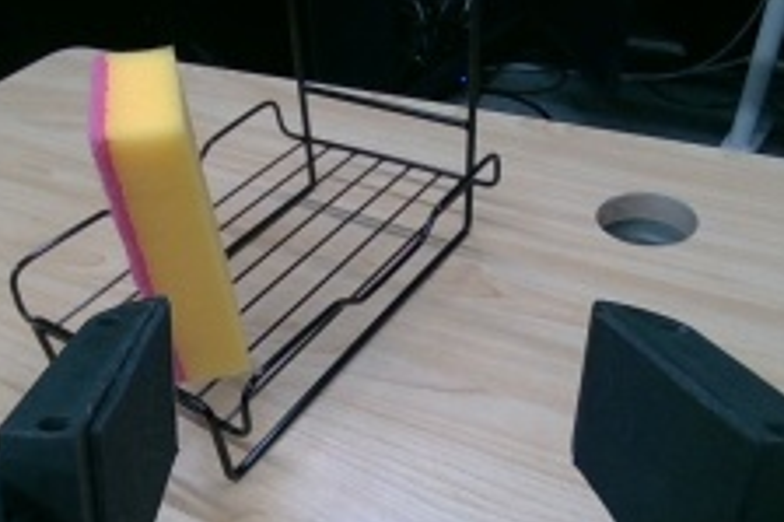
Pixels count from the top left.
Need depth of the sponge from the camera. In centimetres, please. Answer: around 23.0 centimetres
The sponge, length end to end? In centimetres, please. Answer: around 12.3 centimetres
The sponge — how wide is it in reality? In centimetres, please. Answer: around 3.0 centimetres
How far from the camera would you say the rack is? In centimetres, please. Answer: around 43.9 centimetres
